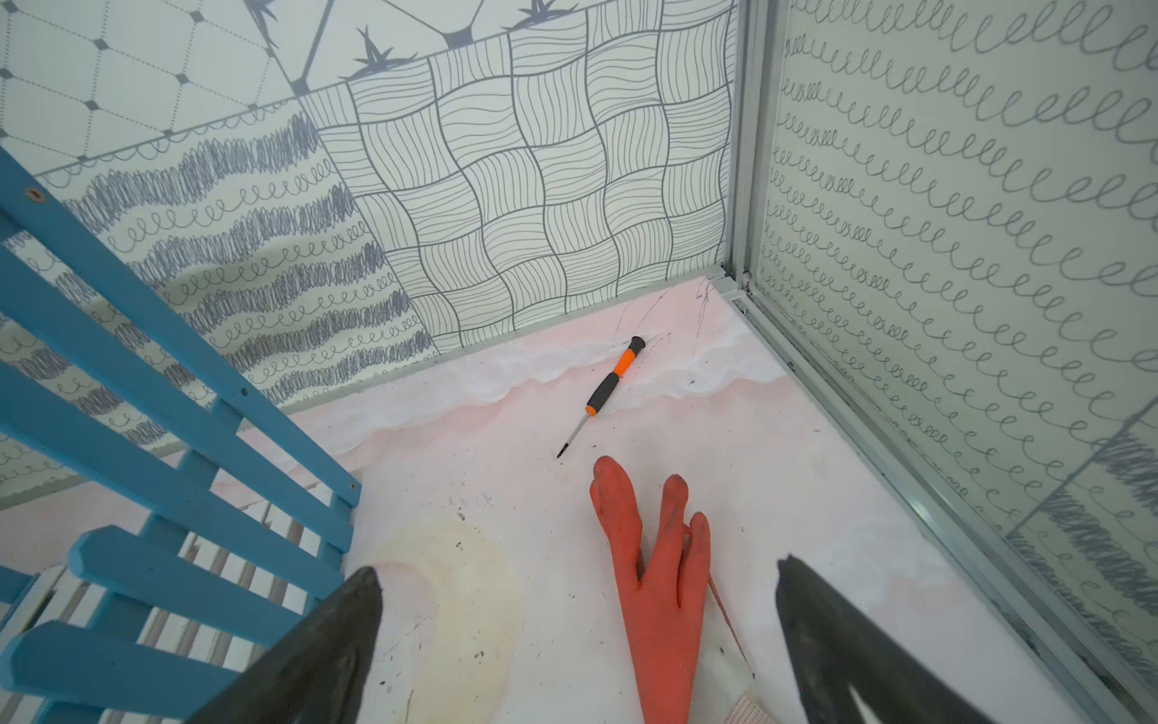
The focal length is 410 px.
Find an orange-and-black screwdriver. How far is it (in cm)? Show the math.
Position in the image: (637, 345)
Endpoints: (556, 458), (641, 338)
Size in pixels = sqrt((641 - 556)^2 + (458 - 338)^2) = 147 px
Physical size ≈ 14.4 cm
Distance = focal length * physical size / size in pixels = 410 * 14.4 / 147 = 40.2 cm
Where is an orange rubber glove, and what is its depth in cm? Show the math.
Position in the image: (661, 599)
Endpoints: (619, 596), (708, 574)
Size in pixels = sqrt((708 - 619)^2 + (596 - 574)^2) = 92 px
Physical size ≈ 5.6 cm
Distance = focal length * physical size / size in pixels = 410 * 5.6 / 92 = 25.0 cm
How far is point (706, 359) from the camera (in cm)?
39.9
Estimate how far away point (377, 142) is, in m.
0.358
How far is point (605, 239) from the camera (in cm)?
46.8
